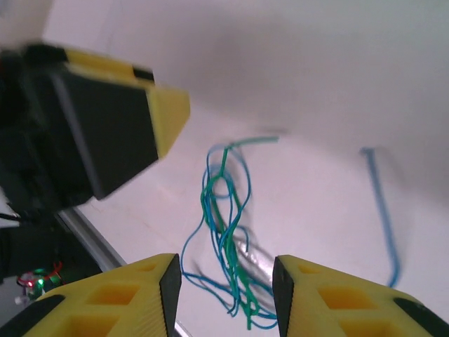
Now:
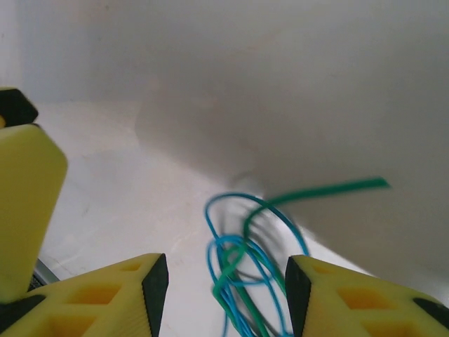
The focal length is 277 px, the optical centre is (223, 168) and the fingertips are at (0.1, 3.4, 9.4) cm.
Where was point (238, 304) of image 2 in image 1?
[211, 210]
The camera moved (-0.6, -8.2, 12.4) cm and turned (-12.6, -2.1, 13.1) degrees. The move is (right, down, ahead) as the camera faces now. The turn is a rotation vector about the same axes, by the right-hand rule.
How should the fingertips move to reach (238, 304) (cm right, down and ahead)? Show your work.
Same point in image 1: (211, 210)
Lens distortion: small
Corrected for the turn = (211, 210) rotated by (12.6, 2.1, -13.1) degrees = (224, 150)
Disparity in y = 150 − 304 = -154 px
Pixels from centre = 150 − 168 = -18 px
Depth = (focal length × move down − pixels from centre × move ahead) / disparity = (277 × (-8.2) − (-18) × 12.4) / (-154) = (-2271.4 − (-223.2)) / (-154) = -2048.2 / (-154) = 13.3 cm
Right of the camera = (x − centre x) × depth / focal length = (238 − 223) × 13.3 / 277 = 0.7 cm
Down from the camera = (y − centre y) × depth / focal length = (304 − 168) × 13.3 / 277 = 6.5 cm
Offset = (right, down, depth) − fingertips = (0.7, 6.5, 13.3) − (0.1, 3.4, 9.4) = (0.6, 3.1, 3.9) cm
Would closing now pinch that exact spot? no
